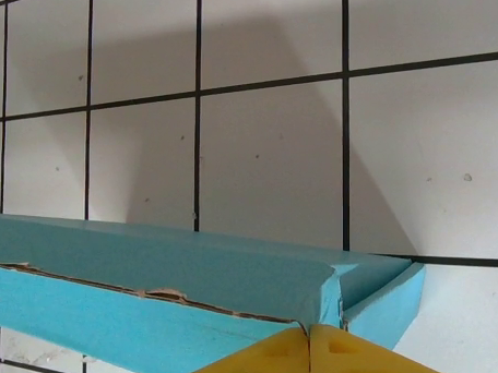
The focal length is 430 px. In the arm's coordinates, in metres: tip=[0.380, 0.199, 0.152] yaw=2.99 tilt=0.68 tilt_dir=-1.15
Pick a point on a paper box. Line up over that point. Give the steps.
Paper box: at (217, 291)
Spot straight below the gripper: (411, 286)
Gap right in the image ≈ -0.025 m
Gap up in the image ≈ 0.011 m
Image right, in the arm's axes = (cos(yaw), sin(yaw)) = (cos(2.99), sin(2.99)) = (-0.989, 0.151)
Image up, in the arm's axes = (-sin(yaw), cos(yaw)) = (-0.151, -0.989)
Move = gap right × image right + gap up × image up = -0.025 × (-0.989, 0.151) + 0.011 × (-0.151, -0.989) = (0.023, -0.015) m
Target = tip + move = (0.380, 0.199) + (0.023, -0.015) = (0.403, 0.184) m
Distance to move = √(0.023² + (-0.015)²) = 0.027 m
Lined up to begin with (within 0.02 m)? 0.027 ≥ 0.02, so no
